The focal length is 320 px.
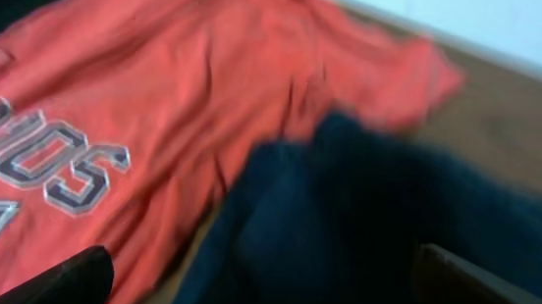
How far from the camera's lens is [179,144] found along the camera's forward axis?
212 mm

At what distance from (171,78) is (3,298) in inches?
8.18

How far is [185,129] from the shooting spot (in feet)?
0.723

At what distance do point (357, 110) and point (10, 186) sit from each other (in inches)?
9.45

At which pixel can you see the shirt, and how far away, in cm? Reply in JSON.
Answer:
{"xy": [143, 89], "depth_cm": 24.0}

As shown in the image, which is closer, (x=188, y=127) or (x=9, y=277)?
(x=9, y=277)

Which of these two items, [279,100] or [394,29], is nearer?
[279,100]

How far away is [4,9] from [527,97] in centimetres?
48.9

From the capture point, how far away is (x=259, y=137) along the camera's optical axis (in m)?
0.234

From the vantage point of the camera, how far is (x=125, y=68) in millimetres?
255

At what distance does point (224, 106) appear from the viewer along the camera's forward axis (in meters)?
0.239

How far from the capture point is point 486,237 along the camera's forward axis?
0.212 metres

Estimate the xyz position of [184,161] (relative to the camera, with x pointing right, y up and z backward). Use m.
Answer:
(-0.057, -0.006, -0.208)

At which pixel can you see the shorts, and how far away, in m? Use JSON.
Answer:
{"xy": [369, 217], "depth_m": 0.214}

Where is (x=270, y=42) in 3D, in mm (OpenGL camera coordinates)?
(-1, 99, -289)

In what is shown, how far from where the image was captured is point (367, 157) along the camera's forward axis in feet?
0.791

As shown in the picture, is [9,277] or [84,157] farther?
[84,157]

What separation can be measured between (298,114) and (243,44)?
8.7cm

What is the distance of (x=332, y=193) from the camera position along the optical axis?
0.729 ft
